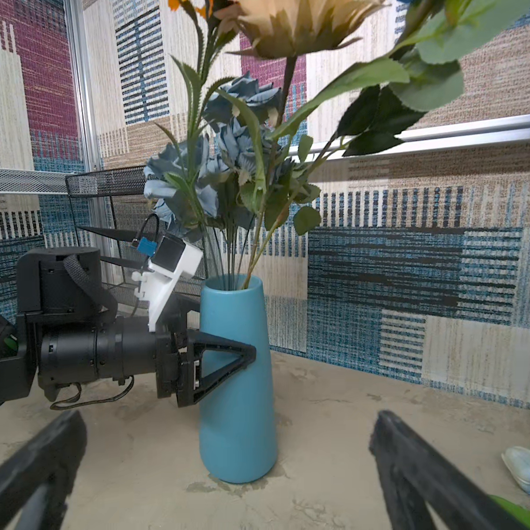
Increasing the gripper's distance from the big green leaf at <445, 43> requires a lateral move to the left.
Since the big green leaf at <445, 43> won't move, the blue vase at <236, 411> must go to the right in the image to meet it.
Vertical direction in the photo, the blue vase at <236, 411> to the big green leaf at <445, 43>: up.
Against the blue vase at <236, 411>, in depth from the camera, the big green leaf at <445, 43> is closer.
